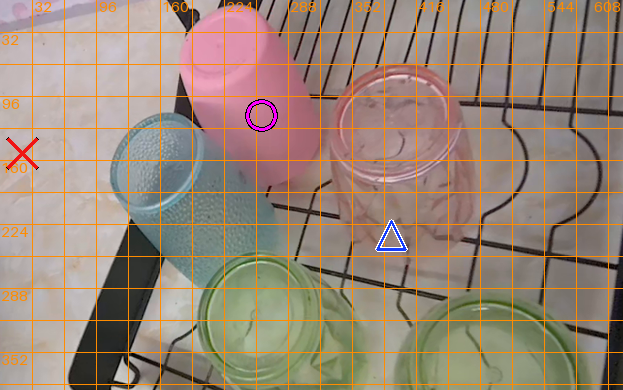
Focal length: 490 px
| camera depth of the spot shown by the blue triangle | 11.8 inches. |
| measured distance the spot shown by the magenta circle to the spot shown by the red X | 13.6 inches. |
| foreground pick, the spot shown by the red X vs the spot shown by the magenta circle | The spot shown by the magenta circle. |
